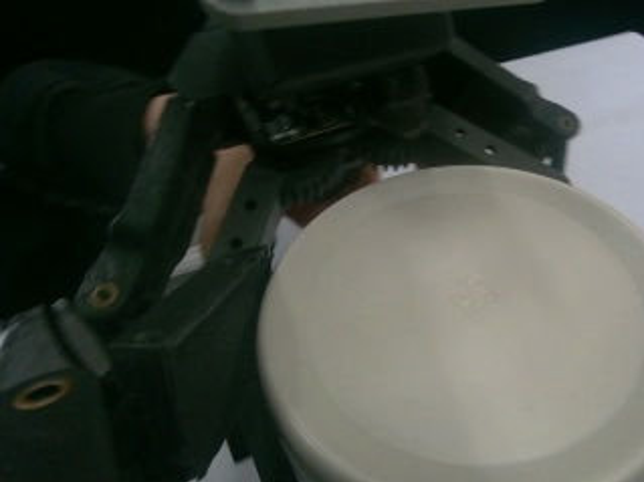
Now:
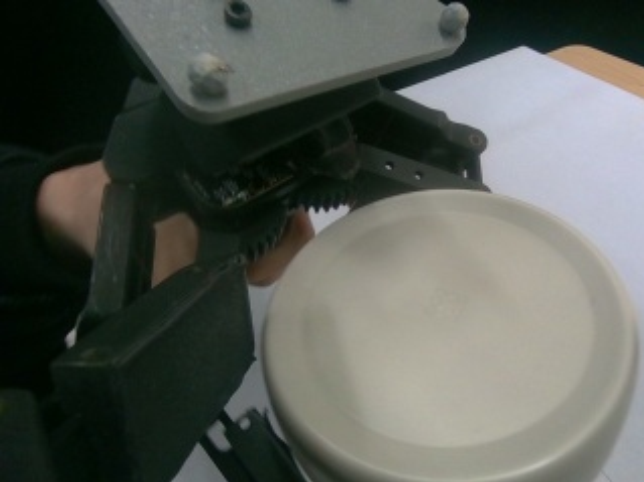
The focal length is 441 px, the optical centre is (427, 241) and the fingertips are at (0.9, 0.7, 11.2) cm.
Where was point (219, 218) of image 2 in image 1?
[268, 153]
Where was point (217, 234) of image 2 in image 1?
[263, 170]
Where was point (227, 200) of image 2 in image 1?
[276, 135]
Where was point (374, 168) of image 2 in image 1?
[442, 133]
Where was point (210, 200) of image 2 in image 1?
[260, 132]
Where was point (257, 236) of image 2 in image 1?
[304, 180]
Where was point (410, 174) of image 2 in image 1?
[481, 147]
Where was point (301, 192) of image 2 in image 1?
[360, 145]
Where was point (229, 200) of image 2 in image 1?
[278, 135]
